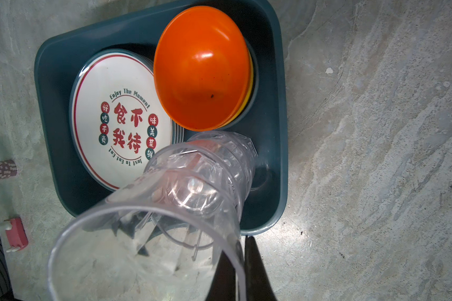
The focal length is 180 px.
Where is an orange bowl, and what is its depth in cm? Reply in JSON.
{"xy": [202, 67], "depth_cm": 20.6}
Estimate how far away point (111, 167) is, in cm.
29.4
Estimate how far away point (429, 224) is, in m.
0.220
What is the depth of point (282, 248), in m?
0.272
